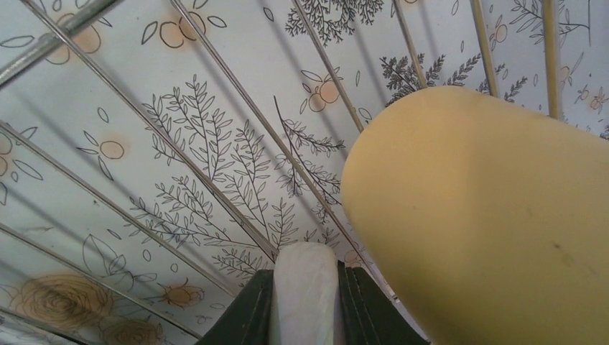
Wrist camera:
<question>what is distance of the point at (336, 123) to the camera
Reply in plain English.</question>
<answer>In camera coordinates, the point at (336, 123) has a depth of 0.147 m.</answer>
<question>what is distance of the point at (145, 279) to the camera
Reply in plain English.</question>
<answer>In camera coordinates, the point at (145, 279) has a depth of 0.159 m.</answer>
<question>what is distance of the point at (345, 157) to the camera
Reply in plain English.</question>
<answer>In camera coordinates, the point at (345, 157) has a depth of 0.158 m.</answer>
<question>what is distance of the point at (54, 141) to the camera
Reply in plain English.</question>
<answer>In camera coordinates, the point at (54, 141) has a depth of 0.117 m.</answer>
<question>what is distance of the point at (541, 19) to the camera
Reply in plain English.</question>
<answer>In camera coordinates, the point at (541, 19) has a depth of 0.152 m.</answer>
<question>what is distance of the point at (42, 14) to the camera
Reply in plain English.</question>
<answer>In camera coordinates, the point at (42, 14) has a depth of 0.099 m.</answer>
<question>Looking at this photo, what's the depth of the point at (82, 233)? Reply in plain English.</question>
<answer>Measured from the camera, the point at (82, 233) is 0.138 m away.</answer>
